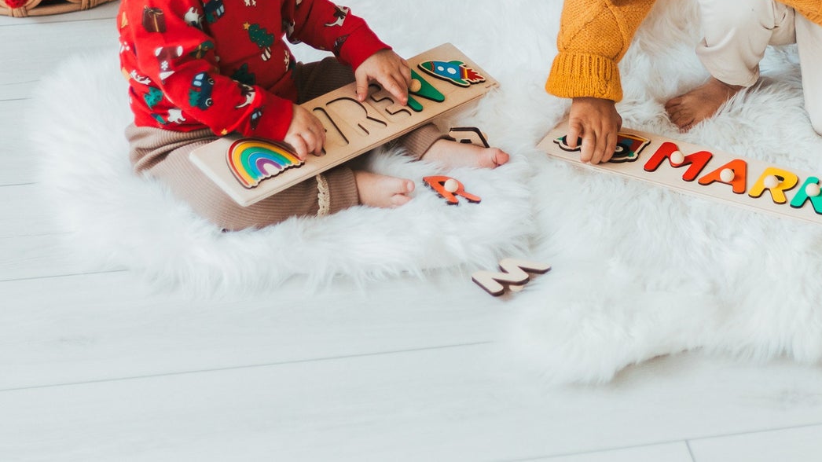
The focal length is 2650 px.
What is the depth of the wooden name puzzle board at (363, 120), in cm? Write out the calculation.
Endpoints: (213, 184), (482, 68)
Physical size ≈ 34.7 cm
Size in pixels = sqrt((482 - 213)^2 + (184 - 68)^2) = 293 px
Distance from the camera = focal length * physical size / size in pixels = 2650 * 34.7 / 293 = 313.8 cm
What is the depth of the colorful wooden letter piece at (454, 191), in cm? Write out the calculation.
Endpoints: (422, 178), (479, 202)
Physical size ≈ 7.3 cm
Size in pixels = sqrt((479 - 422)^2 + (202 - 178)^2) = 62 px
Distance from the camera = focal length * physical size / size in pixels = 2650 * 7.3 / 62 = 312.0 cm
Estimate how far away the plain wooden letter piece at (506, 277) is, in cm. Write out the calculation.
Endpoints: (485, 291), (545, 263)
Physical size ≈ 7.6 cm
Size in pixels = sqrt((545 - 485)^2 + (291 - 263)^2) = 66 px
Distance from the camera = focal length * physical size / size in pixels = 2650 * 7.6 / 66 = 305.2 cm
